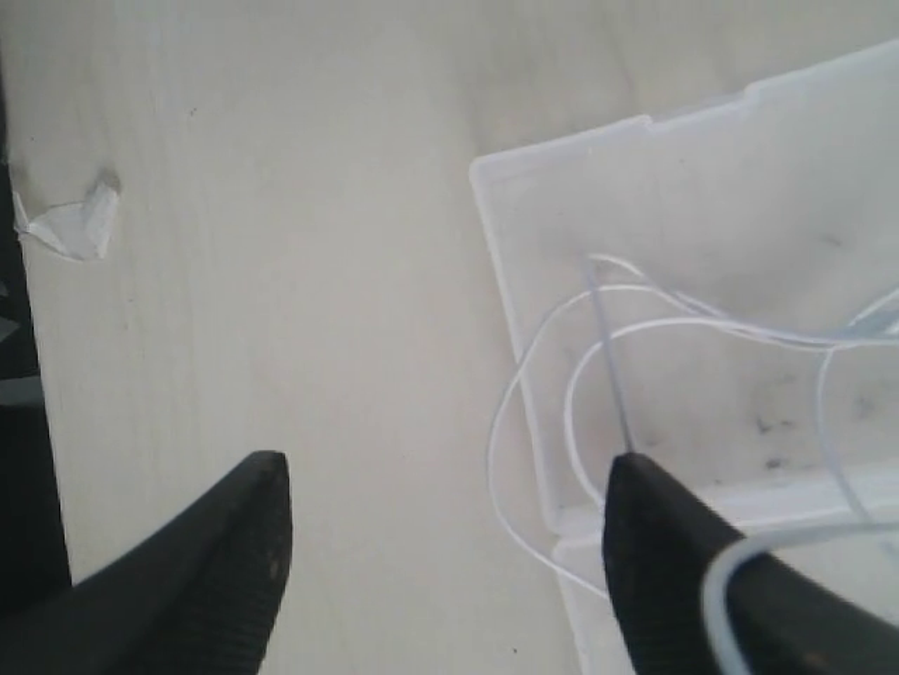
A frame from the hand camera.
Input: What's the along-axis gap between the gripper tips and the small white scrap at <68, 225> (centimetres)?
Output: 12.0 cm.
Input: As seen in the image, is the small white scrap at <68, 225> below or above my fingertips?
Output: Above.
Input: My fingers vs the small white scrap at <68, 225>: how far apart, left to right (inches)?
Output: Left by 4.7 in.
